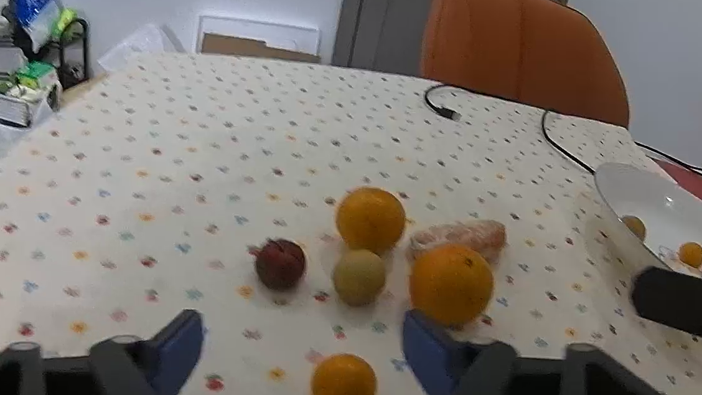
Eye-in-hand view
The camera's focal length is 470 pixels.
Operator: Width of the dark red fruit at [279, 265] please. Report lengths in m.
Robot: About 0.025 m.
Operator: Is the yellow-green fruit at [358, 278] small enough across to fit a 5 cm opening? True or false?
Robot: True.
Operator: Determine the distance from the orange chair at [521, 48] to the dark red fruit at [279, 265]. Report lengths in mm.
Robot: It's about 709 mm.
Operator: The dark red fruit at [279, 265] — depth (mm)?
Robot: It's about 221 mm away.
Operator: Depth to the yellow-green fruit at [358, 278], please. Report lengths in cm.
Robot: Depth: 21.9 cm.
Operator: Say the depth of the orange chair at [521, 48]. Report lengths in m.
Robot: 0.724 m, roughly.
